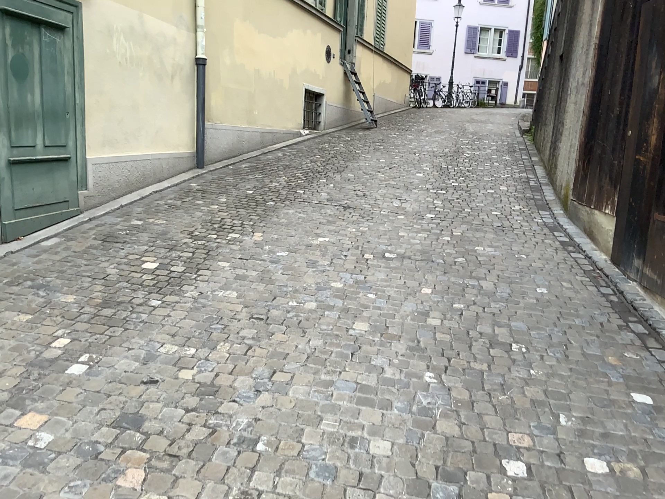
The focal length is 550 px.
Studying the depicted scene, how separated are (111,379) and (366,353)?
1.32 meters

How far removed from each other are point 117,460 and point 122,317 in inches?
50.7

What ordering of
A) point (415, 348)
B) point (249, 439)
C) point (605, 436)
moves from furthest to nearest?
point (415, 348) → point (605, 436) → point (249, 439)

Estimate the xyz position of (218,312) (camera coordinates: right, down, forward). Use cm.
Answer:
(-68, 39, 344)

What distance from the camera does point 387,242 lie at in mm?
4992

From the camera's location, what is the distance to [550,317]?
3.69 metres

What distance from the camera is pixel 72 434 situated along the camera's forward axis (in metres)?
2.25

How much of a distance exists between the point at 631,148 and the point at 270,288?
3.05 m

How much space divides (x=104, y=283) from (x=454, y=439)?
8.31 feet

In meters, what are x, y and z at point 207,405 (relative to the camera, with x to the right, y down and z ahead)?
(-0.54, 0.71, 2.51)

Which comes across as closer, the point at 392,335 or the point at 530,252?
the point at 392,335

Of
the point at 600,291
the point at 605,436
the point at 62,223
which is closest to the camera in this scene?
the point at 605,436

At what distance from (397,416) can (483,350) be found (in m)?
0.88

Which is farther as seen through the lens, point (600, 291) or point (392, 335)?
point (600, 291)

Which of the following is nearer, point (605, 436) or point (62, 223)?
point (605, 436)

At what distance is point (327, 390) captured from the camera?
2.69m

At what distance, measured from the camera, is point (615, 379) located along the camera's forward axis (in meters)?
2.95

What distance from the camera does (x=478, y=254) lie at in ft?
15.8

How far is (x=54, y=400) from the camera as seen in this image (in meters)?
2.47

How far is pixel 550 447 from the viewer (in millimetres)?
2373

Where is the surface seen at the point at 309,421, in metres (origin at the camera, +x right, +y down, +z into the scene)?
(-0.08, 0.76, 2.46)

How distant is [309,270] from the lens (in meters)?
4.23

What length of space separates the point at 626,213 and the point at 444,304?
1.81 meters
